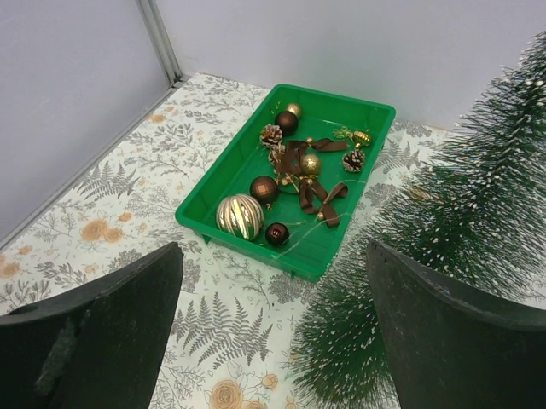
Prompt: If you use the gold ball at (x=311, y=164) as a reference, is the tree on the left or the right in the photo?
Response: Right

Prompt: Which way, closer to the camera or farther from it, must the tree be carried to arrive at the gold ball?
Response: Farther

